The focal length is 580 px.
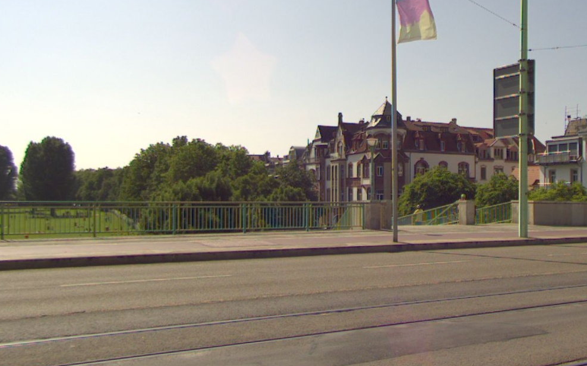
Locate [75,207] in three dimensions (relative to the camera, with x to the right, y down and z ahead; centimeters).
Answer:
(-654, 71, 1840)

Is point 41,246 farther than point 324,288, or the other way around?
point 41,246

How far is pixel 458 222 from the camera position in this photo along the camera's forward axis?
81.0 ft

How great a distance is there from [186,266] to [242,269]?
1.39 m

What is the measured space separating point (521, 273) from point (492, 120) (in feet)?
42.6

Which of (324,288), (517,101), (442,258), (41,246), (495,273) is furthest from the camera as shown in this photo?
(517,101)

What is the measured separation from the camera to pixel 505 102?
21.1 meters

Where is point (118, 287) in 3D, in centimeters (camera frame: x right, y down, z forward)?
(-271, 158, 941)

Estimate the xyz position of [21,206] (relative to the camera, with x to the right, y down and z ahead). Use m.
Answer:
(-7.85, 0.66, 17.78)

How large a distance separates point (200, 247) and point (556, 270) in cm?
830

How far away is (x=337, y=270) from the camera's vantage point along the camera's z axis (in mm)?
11154

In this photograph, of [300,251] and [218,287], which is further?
[300,251]

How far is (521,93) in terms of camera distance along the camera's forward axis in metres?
20.2

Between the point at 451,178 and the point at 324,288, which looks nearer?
the point at 324,288

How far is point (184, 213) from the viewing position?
41.5m

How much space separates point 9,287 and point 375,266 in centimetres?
660

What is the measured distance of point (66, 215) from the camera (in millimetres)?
18344

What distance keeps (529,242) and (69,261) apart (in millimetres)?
13252

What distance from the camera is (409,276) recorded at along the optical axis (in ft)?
34.2

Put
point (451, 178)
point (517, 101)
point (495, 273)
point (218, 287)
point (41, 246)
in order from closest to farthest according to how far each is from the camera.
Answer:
point (218, 287) < point (495, 273) < point (41, 246) < point (517, 101) < point (451, 178)

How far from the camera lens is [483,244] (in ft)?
58.1

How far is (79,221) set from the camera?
60.1 feet

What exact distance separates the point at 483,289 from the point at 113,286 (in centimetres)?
585
